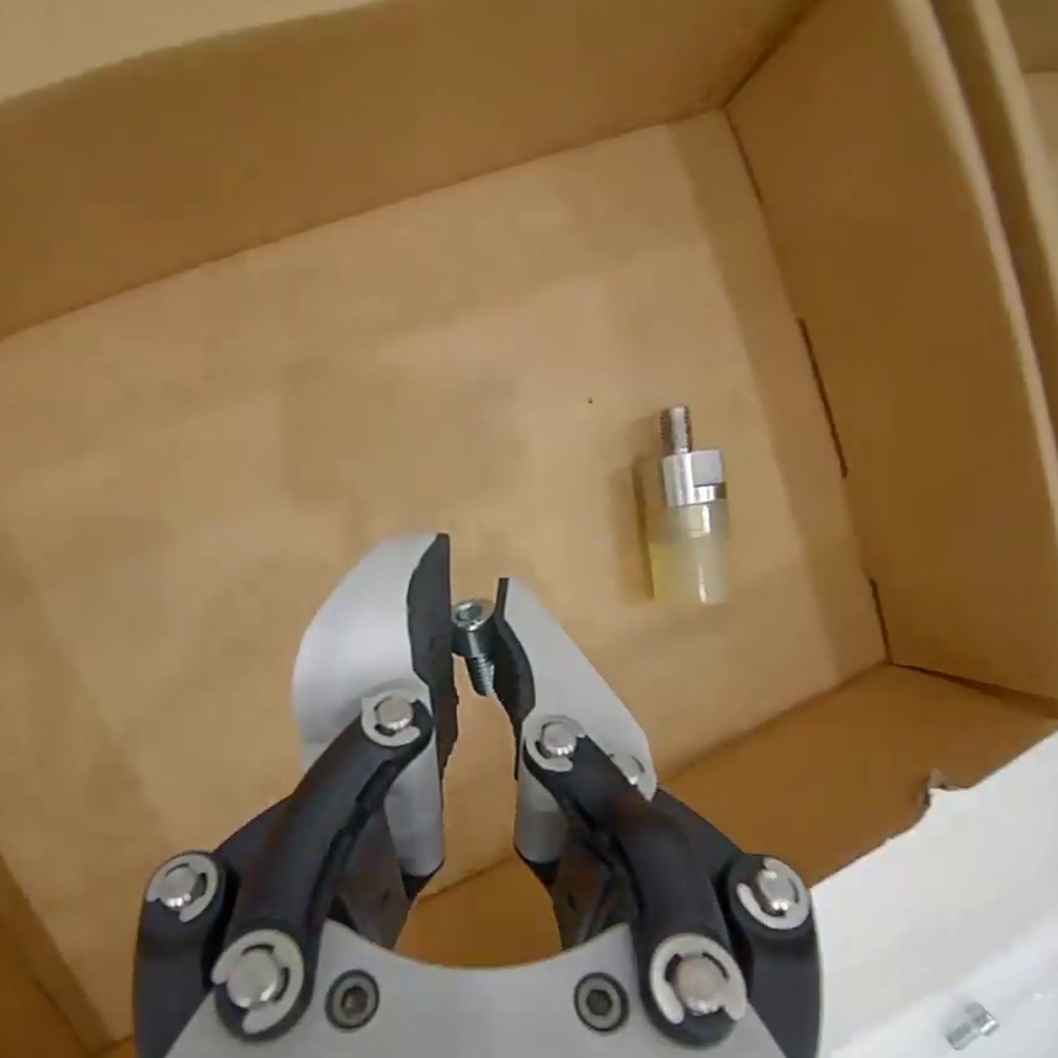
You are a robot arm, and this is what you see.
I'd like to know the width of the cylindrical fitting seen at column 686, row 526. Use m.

0.025 metres.

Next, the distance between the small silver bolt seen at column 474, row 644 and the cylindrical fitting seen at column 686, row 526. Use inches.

3.3 inches.

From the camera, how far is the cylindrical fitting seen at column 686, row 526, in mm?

175 millimetres.

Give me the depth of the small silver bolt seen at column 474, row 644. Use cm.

12.8 centimetres.

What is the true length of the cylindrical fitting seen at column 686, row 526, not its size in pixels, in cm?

6.1 centimetres.

